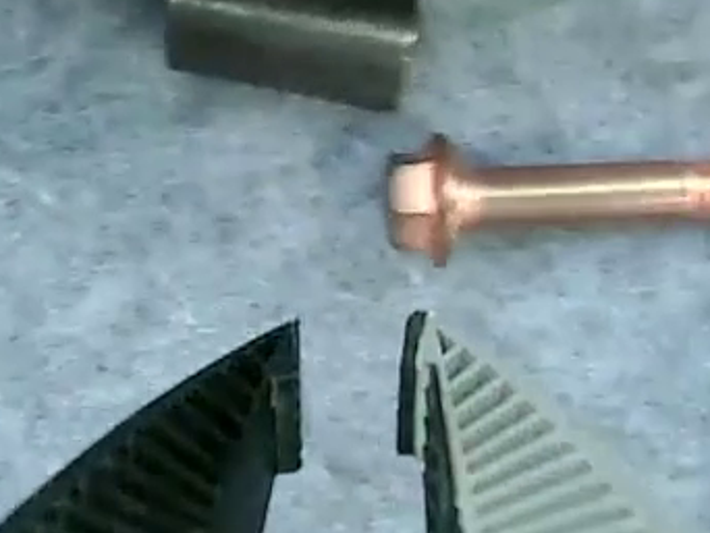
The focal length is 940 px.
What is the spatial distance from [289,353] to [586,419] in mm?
70

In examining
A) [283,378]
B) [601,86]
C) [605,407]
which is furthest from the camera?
[605,407]

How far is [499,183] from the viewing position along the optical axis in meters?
0.144

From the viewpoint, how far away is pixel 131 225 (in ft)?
0.509

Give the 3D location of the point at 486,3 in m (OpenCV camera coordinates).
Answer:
(0.020, -0.039, 0.138)

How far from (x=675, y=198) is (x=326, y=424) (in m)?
0.073

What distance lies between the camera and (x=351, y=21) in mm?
126

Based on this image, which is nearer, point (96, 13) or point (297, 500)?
point (96, 13)

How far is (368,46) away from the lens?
0.416 ft

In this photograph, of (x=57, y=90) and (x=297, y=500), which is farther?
(x=297, y=500)

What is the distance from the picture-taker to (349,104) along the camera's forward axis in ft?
0.478

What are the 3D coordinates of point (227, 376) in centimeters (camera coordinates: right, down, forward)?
(-1.6, 1.4, 11.9)

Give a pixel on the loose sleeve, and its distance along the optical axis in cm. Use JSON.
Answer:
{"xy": [291, 50], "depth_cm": 12.8}

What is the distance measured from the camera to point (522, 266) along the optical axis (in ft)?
0.516

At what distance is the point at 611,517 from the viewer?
3.67 inches

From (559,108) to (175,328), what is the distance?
0.245ft

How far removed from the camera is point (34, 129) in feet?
0.485

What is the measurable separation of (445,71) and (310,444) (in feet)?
0.241
